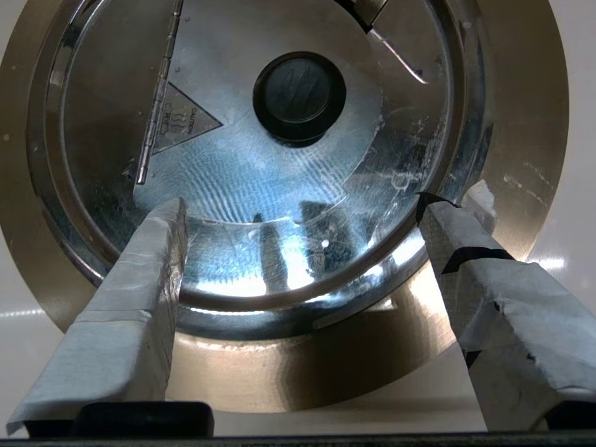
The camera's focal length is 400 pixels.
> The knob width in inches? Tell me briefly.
1.7 in
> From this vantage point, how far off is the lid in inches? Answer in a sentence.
It's roughly 8.0 in from the lens.
